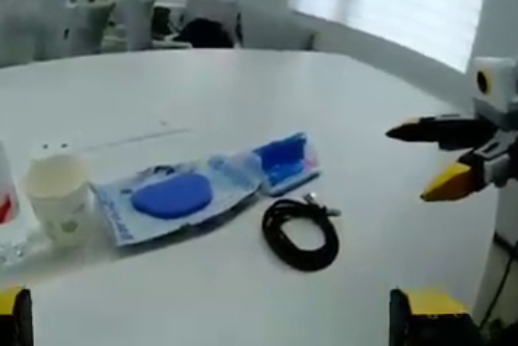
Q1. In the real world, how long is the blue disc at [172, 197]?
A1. 0.103 metres

